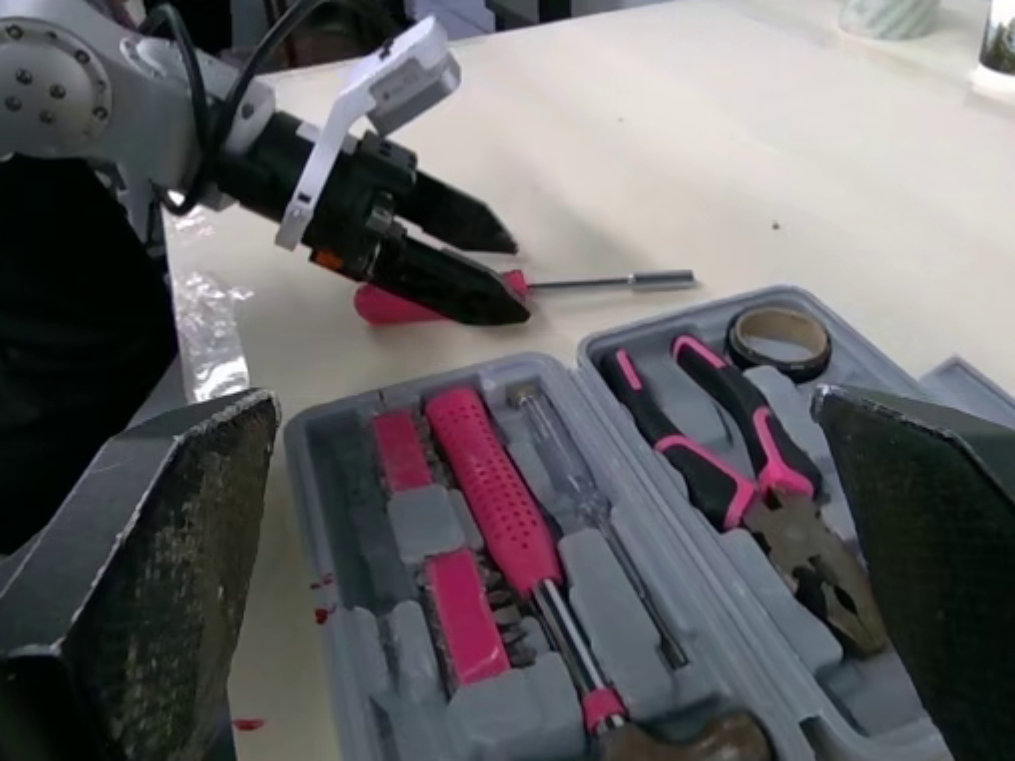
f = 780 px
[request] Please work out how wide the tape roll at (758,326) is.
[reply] 4.3 cm
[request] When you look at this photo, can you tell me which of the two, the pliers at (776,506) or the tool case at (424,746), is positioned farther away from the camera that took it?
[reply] The pliers
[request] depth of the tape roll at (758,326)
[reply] 35.0 cm
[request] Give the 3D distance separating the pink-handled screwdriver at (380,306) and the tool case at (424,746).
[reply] 21.8 cm
